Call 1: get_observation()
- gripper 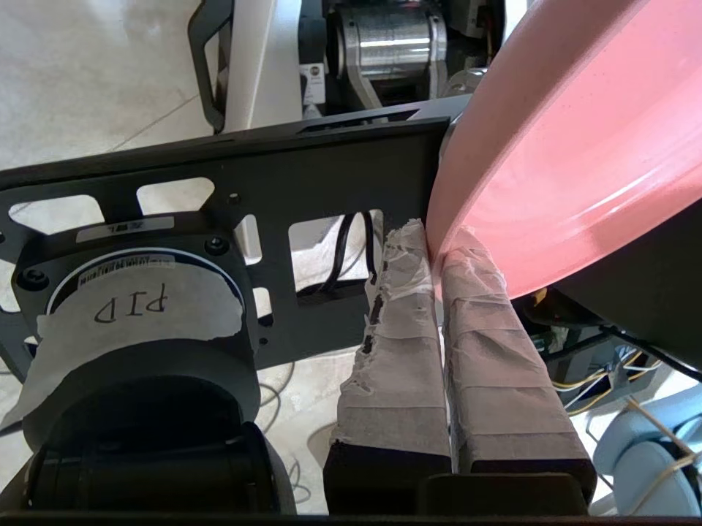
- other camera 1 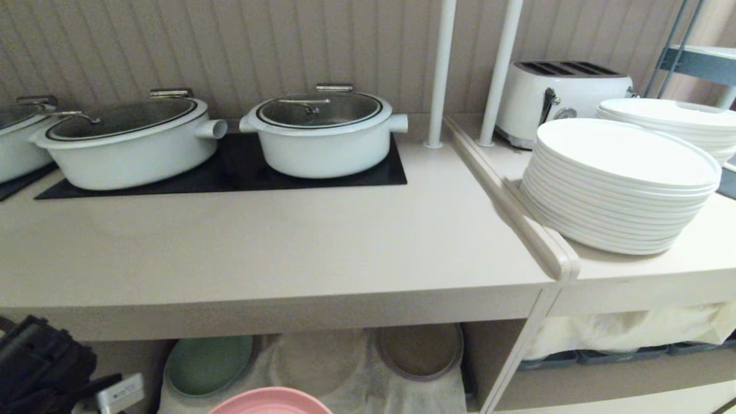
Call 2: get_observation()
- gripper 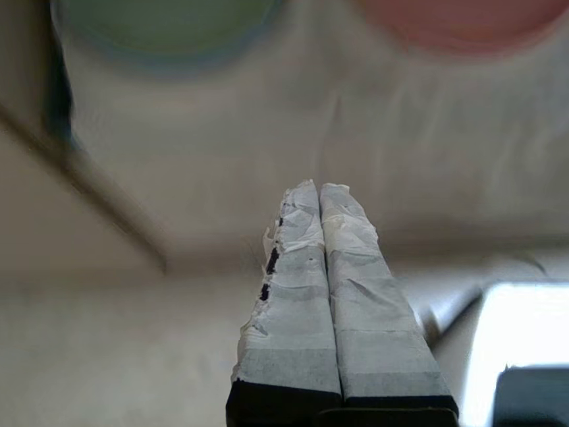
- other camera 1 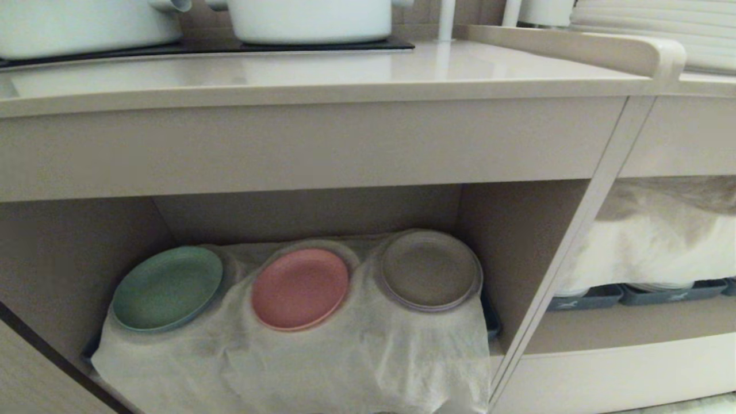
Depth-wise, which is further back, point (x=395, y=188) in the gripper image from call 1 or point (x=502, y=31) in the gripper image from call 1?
point (x=502, y=31) in the gripper image from call 1

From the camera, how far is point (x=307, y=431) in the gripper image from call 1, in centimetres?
160.7 cm

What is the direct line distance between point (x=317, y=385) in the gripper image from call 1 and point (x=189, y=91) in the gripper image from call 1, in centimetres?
94.6 cm

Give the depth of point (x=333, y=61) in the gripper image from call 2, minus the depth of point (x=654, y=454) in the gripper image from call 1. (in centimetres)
-97.2 cm

